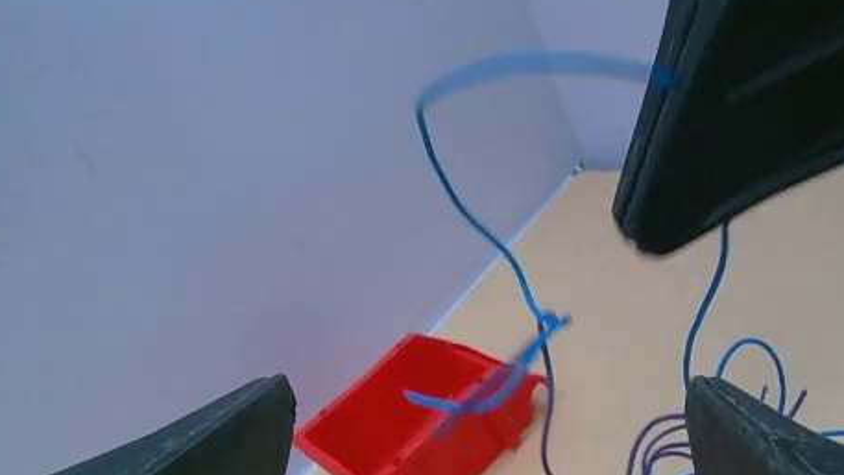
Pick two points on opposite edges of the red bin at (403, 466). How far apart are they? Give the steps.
Real span ≈ 13.0 cm
Edges: (373, 369), (483, 471)
Apparent span = √((483 − 373)² + (471 − 369)²) = 150 px
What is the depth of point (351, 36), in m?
0.672
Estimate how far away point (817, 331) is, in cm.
58.2
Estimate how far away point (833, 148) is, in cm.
15.2
